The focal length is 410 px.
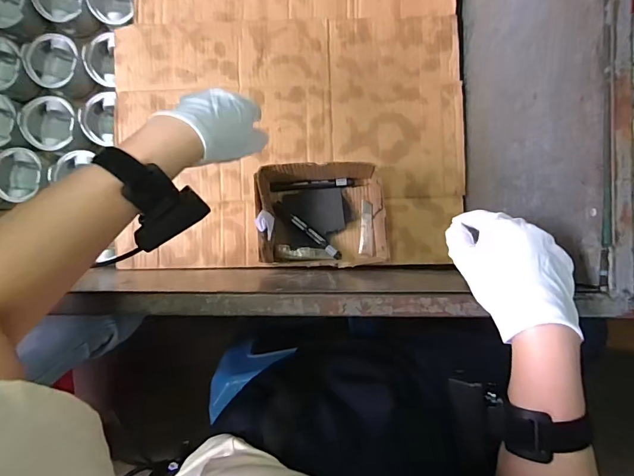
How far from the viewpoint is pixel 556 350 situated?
30.0 cm

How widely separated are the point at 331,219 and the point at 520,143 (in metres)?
0.32

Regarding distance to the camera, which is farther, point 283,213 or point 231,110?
point 283,213

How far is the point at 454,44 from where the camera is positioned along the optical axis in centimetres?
73.5

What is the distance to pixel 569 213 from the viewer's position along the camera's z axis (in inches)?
16.33

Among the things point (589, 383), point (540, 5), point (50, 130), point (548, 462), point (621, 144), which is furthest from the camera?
point (589, 383)

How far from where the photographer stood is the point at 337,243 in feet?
2.40

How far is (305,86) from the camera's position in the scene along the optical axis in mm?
740

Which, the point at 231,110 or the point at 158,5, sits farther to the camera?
the point at 158,5

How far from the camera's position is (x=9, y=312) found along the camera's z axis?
10.52 inches

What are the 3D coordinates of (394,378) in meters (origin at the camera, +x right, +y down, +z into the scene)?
(0.088, 0.159, 0.458)

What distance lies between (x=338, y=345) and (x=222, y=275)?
0.31 m

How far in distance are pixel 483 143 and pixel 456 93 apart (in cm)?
12.6

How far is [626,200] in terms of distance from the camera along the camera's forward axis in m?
0.35

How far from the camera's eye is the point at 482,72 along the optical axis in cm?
66.5

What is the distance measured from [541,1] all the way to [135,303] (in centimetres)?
55.8

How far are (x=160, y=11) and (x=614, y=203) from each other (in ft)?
2.58

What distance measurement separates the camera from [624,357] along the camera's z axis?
1121mm

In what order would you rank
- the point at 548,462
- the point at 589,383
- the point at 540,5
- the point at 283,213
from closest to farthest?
the point at 548,462
the point at 540,5
the point at 283,213
the point at 589,383

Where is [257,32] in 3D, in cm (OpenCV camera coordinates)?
(-10.8, -37.5, 74.0)

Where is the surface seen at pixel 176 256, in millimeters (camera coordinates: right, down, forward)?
(-256, 33, 742)

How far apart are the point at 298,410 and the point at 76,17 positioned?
0.84 metres

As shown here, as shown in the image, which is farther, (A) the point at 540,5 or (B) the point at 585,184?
(A) the point at 540,5
